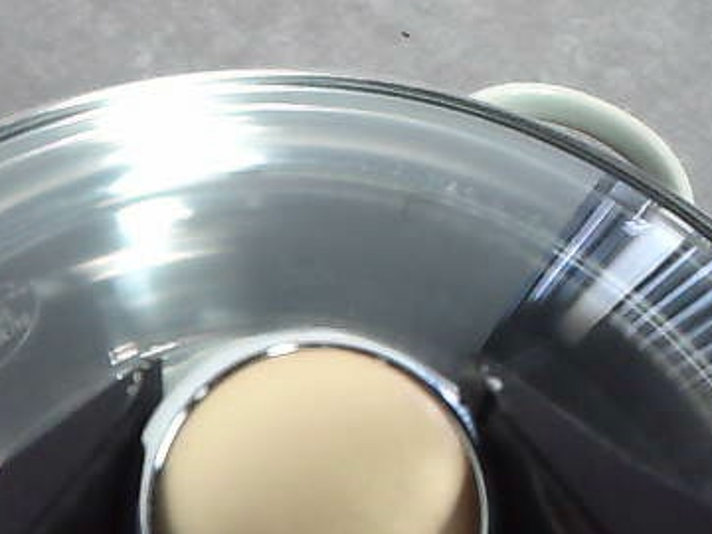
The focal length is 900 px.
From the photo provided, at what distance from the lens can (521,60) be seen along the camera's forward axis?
0.415 metres

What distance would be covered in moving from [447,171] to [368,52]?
8.70 inches

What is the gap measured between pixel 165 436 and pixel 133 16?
342 millimetres

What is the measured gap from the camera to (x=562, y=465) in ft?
0.323

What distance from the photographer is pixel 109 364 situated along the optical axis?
0.635 feet

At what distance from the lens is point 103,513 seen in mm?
101

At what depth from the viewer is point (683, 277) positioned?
197 millimetres

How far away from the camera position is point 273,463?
0.099 metres

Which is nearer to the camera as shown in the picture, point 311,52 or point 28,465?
point 28,465

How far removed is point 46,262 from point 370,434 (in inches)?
4.43

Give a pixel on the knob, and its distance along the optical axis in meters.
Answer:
(315, 523), 0.096 meters

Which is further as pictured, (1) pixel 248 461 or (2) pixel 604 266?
(2) pixel 604 266

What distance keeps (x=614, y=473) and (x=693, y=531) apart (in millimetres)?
12

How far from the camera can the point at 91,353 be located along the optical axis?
7.56 inches

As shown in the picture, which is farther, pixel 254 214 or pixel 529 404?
pixel 254 214

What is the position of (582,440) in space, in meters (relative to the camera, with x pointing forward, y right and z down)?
(0.105, 0.026, 0.020)

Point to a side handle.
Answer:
[598,115]

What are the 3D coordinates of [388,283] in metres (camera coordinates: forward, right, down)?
(0.202, 0.007, 0.004)

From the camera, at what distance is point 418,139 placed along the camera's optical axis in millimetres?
203
